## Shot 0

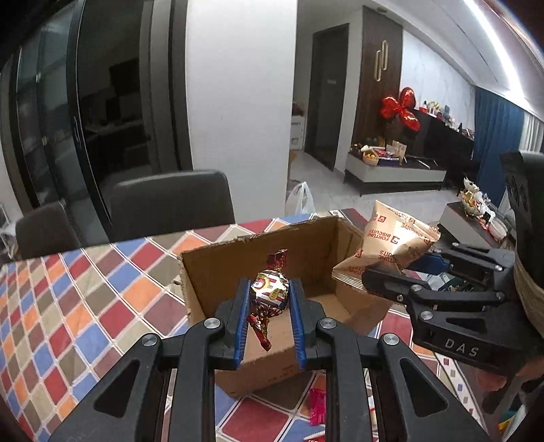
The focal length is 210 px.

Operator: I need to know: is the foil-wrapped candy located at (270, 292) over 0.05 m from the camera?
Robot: yes
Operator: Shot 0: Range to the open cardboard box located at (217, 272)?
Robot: about 0.26 m
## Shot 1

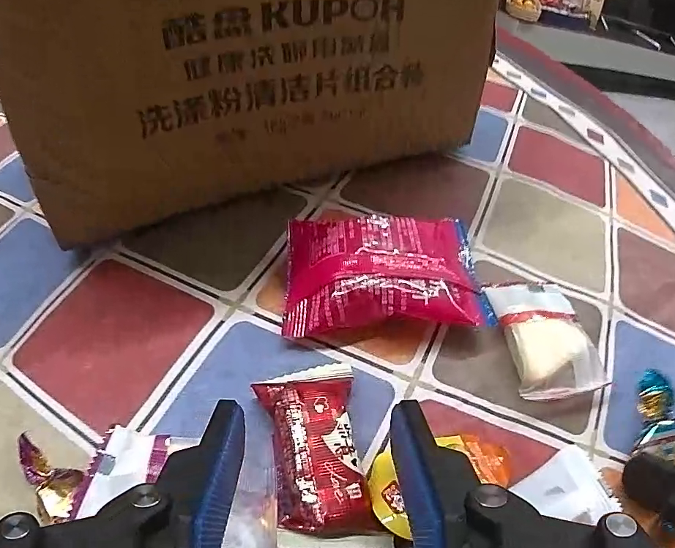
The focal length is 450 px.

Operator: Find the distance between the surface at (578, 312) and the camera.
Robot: about 0.18 m
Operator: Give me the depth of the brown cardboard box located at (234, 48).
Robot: about 0.15 m
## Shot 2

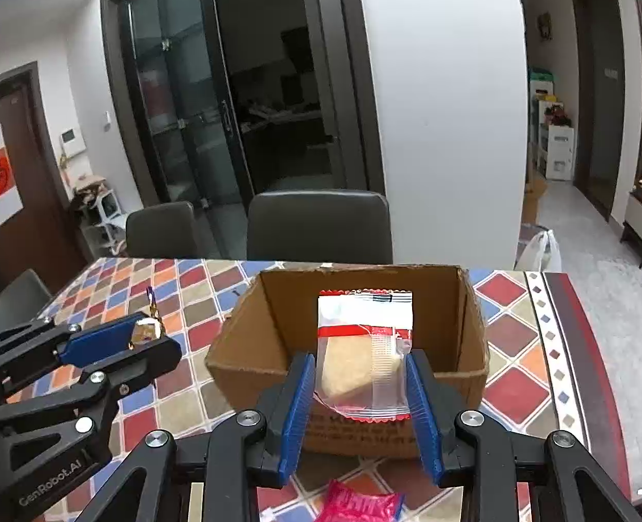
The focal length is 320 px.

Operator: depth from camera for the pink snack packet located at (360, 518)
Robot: about 0.21 m
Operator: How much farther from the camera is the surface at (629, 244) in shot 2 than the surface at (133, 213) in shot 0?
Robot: 0.95 m
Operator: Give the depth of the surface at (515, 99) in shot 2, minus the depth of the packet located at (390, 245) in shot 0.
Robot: 0.76 m
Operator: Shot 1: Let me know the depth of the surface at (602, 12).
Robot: about 2.00 m
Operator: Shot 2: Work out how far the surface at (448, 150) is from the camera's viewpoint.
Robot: about 1.10 m
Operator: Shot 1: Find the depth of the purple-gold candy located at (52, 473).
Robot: about 0.11 m
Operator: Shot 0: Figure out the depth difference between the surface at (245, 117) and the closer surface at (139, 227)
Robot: about 0.52 m
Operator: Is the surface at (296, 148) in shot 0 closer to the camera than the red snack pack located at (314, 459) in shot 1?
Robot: no
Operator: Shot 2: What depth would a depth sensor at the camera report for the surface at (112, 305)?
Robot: about 0.68 m
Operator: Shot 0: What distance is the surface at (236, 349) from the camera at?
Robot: about 0.07 m
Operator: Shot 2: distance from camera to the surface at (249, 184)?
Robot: about 1.60 m
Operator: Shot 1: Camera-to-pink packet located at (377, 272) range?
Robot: about 0.16 m
